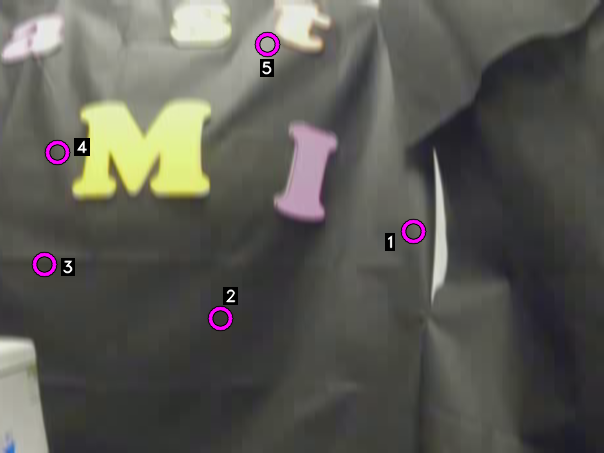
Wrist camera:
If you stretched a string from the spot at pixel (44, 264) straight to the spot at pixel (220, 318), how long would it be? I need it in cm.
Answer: Straight line: 53.9cm.
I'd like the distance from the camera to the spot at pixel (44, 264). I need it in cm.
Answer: I'd estimate 101.9cm.
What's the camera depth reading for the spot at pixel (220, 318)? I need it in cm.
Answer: 110.9cm or so.
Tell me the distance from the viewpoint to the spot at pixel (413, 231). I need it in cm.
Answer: That's 111.2cm.
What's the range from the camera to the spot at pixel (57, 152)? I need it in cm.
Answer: 107.0cm or so.
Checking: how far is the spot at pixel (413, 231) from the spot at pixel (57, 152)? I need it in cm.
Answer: I'd say 103.7cm.
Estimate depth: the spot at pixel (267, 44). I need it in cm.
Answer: It's about 124.2cm away.
